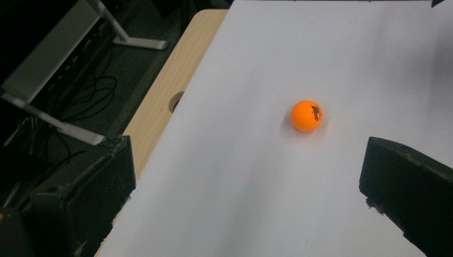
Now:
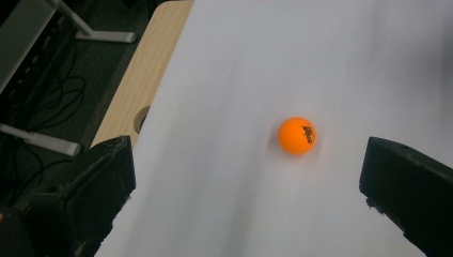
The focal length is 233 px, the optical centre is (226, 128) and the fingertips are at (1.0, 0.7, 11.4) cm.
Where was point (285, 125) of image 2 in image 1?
[297, 106]
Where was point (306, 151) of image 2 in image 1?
[313, 127]
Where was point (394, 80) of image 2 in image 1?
[392, 79]
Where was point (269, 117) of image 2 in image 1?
[284, 102]
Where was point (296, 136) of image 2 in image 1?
[306, 115]
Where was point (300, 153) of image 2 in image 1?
[309, 129]
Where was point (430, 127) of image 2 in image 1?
[419, 118]
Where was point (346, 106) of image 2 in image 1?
[350, 96]
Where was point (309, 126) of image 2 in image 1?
[317, 107]
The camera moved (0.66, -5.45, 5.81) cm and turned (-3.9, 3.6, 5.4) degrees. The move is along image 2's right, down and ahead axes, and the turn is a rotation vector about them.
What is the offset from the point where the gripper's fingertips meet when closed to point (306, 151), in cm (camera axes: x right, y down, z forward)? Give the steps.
Same point in image 1: (313, 127)
Lens distortion: small
With the camera's turn undone = (313, 127) rotated by (3.9, -3.6, -5.4) degrees = (296, 104)
Disparity in y = 104 - 151 = -47 px
Pixels from centre = 104 - 128 = -24 px
Depth = (focal length * move down - pixels from centre * move ahead) / disparity = (233 * (-5.45) - (-24) * 5.81) / (-47) = (-1269.85 - (-139.44)) / (-47) = -1130.41 / (-47) = 24.1 cm
Right of the camera = (x - centre x) * depth / focal length = (306 - 226) * 24.1 / 233 = 8.3 cm
Down from the camera = (y - centre y) * depth / focal length = (151 - 128) * 24.1 / 233 = 2.4 cm
Offset = (right, down, depth) - fingertips = (8.3, 2.4, 24.1) - (1.0, 0.7, 11.4) = (7.3, 1.7, 12.7) cm
Between the fingers? no
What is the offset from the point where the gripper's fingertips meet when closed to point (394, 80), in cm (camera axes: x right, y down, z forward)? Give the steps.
Same point in image 1: (392, 79)
Lens distortion: small
With the camera's turn undone = (392, 79) rotated by (3.9, -3.6, -5.4) degrees = (368, 50)
Disparity in y = 50 - 80 = -30 px
Pixels from centre = 50 - 128 = -78 px
Depth = (focal length * move down - pixels from centre * move ahead) / disparity = (233 * (-5.45) - (-78) * 5.81) / (-30) = (-1269.85 - (-453.18)) / (-30) = -816.67 / (-30) = 27.2 cm
Right of the camera ≈ 19.9 cm
Down from the camera ≈ -5.6 cm
Offset = (right, down, depth) - fingertips = (19.9, -5.6, 27.2) - (1.0, 0.7, 11.4) = (18.9, -6.3, 15.8) cm
Between the fingers? no
